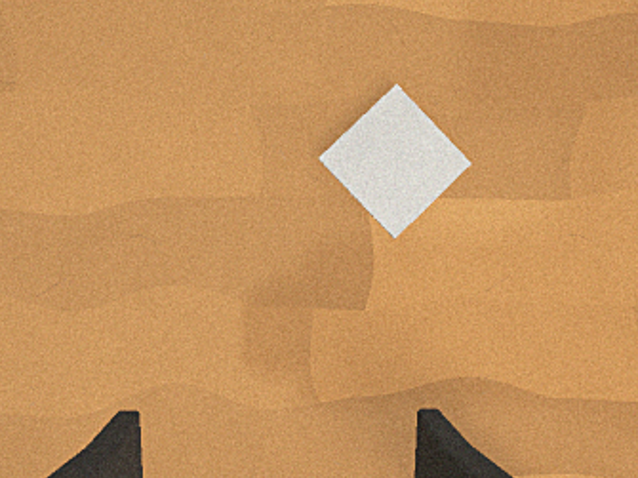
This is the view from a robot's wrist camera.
Q1. Q: distance between pixel (271, 461) and the tile at (395, 160) in meters?
A1. 0.155 m.

Q2. Calculate the distance from pixel (349, 206) to pixel (42, 400). (Unit: meters)
A2. 0.169 m.

Q3. Does the tile at (395, 160) fall at a range of less than 0.6 m from the camera? Reply YES or NO.
A3. YES.

